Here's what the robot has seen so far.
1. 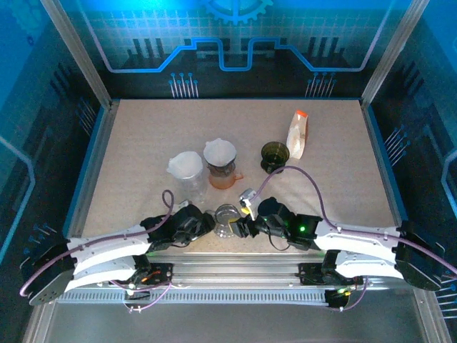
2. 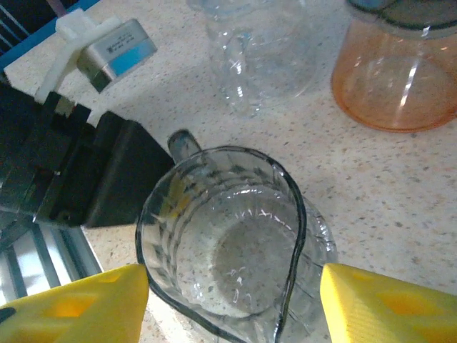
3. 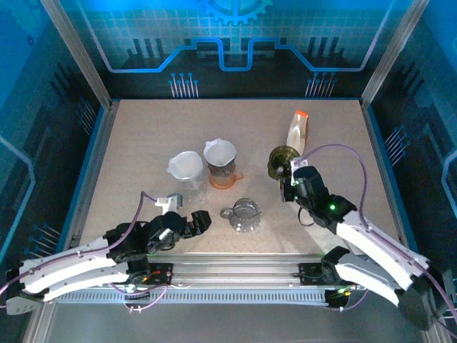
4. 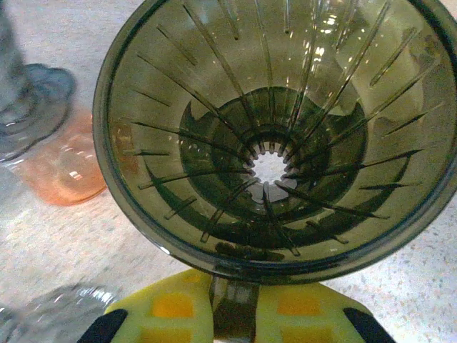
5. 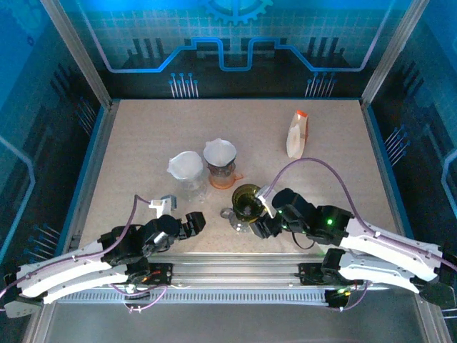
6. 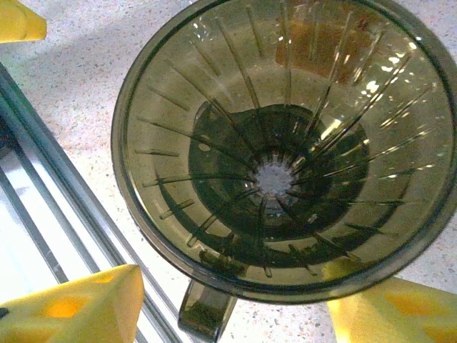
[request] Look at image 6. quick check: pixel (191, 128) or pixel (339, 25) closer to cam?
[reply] pixel (339, 25)
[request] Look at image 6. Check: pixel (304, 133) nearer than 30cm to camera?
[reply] Yes.
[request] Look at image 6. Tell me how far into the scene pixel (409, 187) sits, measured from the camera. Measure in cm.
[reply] I'd estimate 8.2cm.
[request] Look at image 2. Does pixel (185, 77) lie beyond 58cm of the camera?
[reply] No.
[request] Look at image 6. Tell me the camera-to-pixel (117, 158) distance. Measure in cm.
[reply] The depth is 8.6cm.
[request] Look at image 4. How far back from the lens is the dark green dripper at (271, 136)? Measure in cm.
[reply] Somewhere near 16.3cm.
